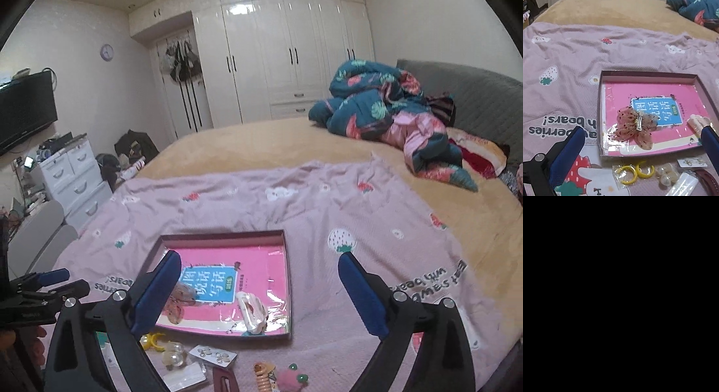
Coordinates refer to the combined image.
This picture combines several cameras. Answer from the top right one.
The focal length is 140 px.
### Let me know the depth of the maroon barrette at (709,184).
212 mm.

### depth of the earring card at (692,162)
253 mm.

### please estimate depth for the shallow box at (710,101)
347 mm.

